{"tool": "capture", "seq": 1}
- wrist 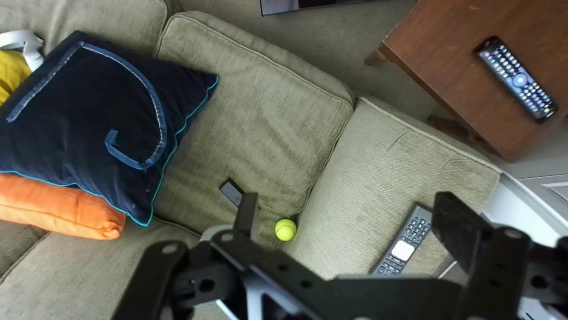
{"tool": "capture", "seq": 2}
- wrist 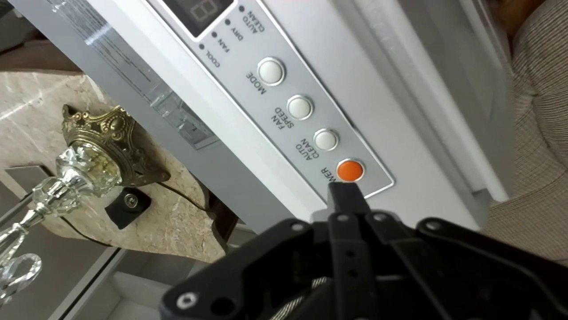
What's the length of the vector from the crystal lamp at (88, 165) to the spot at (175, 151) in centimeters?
37.8
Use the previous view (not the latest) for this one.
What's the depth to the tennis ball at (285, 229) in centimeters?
62.1
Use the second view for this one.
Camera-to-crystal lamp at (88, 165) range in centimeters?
57.9
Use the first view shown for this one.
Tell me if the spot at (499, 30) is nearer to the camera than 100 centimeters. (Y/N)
Y.
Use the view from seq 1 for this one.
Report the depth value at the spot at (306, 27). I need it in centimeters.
81.9
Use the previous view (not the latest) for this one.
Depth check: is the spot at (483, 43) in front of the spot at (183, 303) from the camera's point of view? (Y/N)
N.
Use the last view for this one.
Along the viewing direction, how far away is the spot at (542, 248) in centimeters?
68.5
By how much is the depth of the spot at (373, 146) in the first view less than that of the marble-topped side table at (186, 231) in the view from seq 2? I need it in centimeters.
27.4
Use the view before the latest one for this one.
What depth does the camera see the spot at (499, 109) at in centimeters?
46.8
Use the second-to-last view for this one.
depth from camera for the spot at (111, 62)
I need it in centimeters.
53.5
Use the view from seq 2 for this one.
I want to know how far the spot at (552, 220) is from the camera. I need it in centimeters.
63.6
